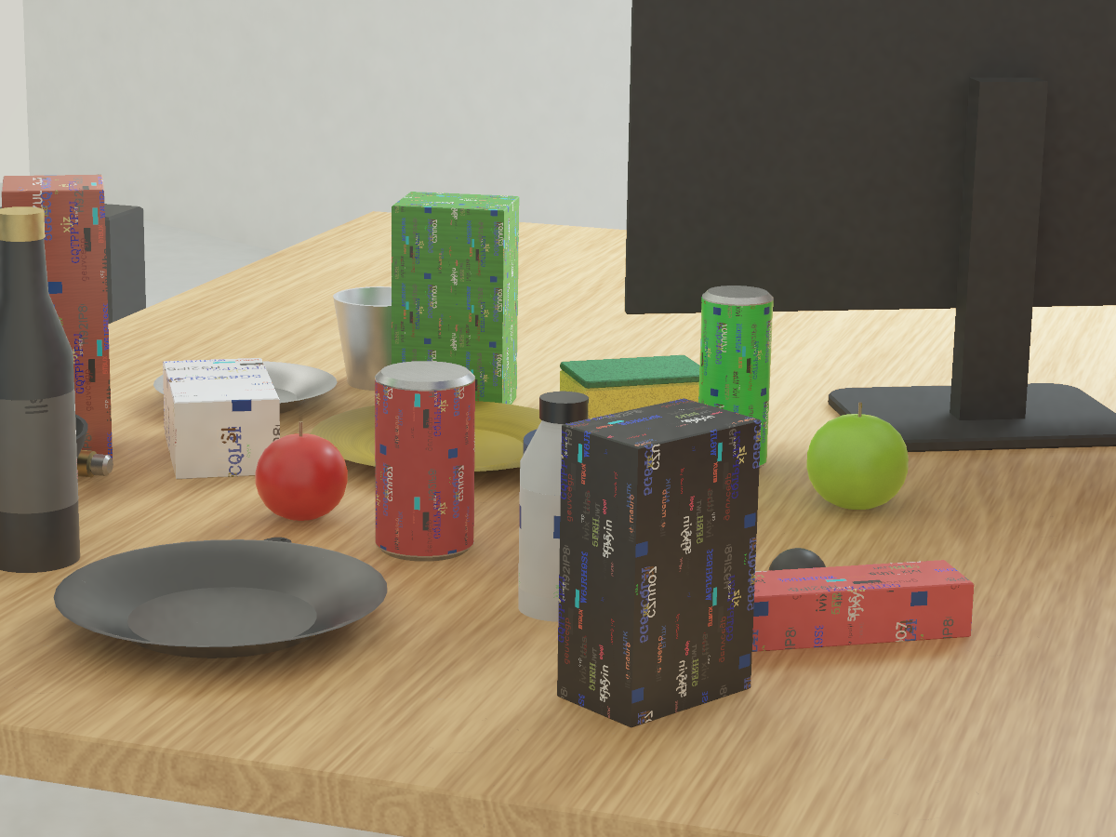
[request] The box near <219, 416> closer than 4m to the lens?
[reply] Yes.
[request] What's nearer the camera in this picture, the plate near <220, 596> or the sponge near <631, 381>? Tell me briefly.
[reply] Closer: the plate
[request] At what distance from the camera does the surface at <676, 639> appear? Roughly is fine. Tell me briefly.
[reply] Estimated at 1.3m.
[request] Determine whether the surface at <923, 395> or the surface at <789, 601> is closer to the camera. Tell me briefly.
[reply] Should be the surface at <789, 601>.
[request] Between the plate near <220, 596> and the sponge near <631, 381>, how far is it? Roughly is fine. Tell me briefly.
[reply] Roughly 0.5m in a straight line.
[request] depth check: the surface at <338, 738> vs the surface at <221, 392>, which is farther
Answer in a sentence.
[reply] My answer is the surface at <221, 392>.
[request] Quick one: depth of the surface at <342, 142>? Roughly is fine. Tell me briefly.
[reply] Around 5.7m.
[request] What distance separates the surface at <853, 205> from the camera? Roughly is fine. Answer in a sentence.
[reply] It's roughly 1.9m from the lens.
